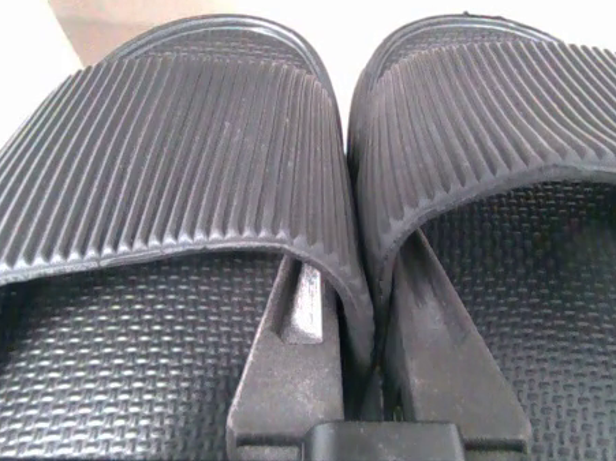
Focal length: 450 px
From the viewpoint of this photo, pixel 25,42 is 0.231 meters away.
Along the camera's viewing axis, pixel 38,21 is 0.218 meters out.
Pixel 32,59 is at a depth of 0.240 meters.
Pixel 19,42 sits 0.231 meters from the camera.
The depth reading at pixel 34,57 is 0.238 meters.
